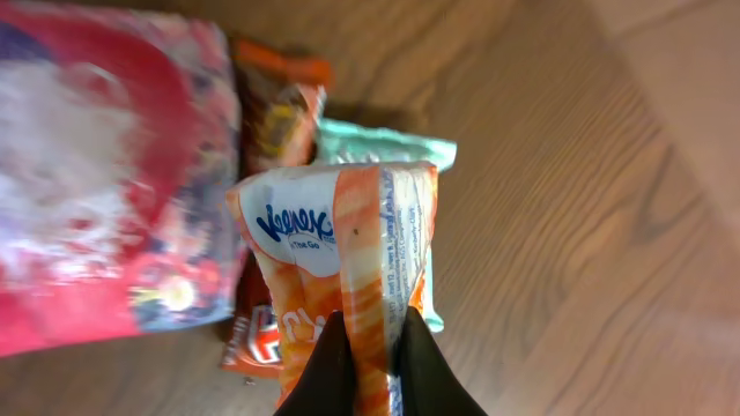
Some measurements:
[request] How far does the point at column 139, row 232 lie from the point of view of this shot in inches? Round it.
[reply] About 6 inches
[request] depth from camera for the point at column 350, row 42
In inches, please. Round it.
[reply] About 9 inches
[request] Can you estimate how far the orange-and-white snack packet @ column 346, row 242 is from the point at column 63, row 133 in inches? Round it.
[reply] About 5 inches
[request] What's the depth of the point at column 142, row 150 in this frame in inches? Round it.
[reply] About 6 inches
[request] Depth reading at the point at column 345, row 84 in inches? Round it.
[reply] About 9 inches
